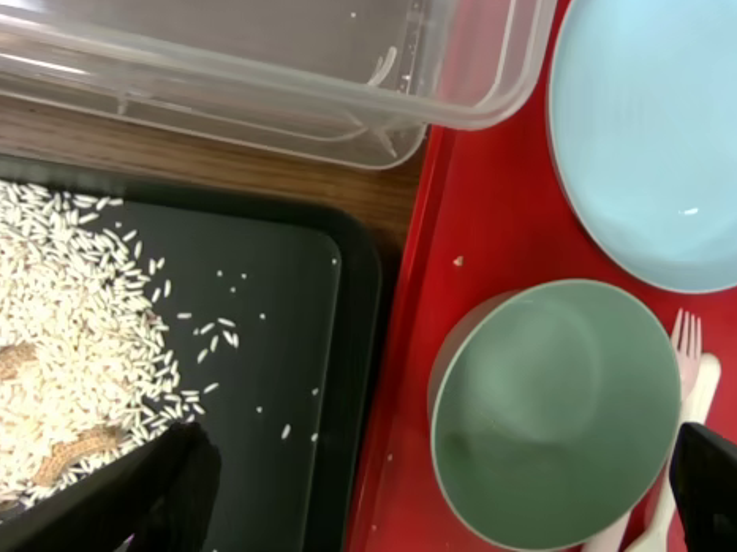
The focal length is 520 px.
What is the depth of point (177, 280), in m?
0.20
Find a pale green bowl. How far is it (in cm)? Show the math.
Position in the image: (555, 418)
Endpoints: (432, 415), (679, 415)
Span in pixels = 679 − 432 = 247 px
True span ≈ 11.8 cm
Distance = focal length × true span / span in pixels = 520 × 11.8 / 247 = 24.8 cm
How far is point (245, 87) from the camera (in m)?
0.12
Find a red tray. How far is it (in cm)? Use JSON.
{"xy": [459, 189], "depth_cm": 23.7}
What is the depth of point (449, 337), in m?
0.24
